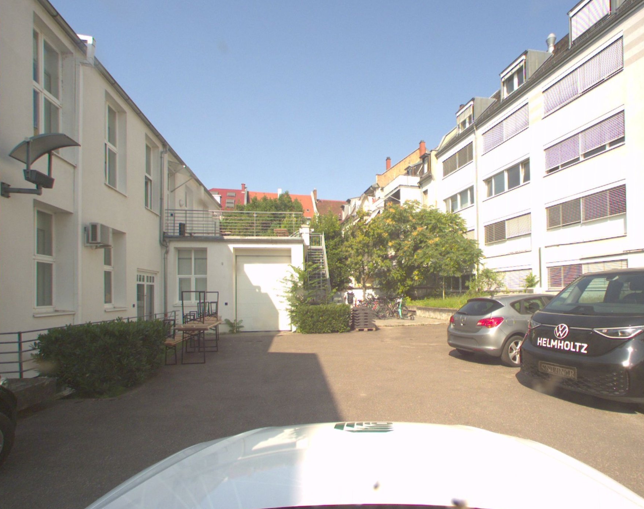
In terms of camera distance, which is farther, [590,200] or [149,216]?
[590,200]

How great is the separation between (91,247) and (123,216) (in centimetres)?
225

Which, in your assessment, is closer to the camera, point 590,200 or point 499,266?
point 590,200

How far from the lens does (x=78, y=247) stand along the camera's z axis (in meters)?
9.57

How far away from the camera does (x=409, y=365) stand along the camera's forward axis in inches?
282

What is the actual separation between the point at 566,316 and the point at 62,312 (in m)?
10.6

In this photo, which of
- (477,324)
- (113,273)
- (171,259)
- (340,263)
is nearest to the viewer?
(477,324)

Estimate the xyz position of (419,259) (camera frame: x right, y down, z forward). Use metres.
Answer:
(5.82, 0.28, 20.45)

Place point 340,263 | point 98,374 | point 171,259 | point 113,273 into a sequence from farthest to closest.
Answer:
point 340,263 → point 171,259 → point 113,273 → point 98,374

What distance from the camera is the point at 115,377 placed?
224 inches

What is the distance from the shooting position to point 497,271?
2145cm

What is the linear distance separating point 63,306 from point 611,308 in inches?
445

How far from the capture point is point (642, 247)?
506 inches

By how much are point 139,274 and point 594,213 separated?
22.2 m

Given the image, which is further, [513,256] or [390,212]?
[390,212]

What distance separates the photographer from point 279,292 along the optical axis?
16.4 m

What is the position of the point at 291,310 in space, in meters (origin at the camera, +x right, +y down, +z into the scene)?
(-1.32, 2.53, 16.32)

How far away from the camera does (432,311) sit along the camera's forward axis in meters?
18.5

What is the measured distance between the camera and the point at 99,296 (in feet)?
34.9

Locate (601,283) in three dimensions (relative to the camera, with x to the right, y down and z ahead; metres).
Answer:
(4.16, 0.41, 4.89)

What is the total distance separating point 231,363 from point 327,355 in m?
2.21

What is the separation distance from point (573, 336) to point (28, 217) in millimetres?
10168

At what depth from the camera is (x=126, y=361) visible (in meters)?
5.53
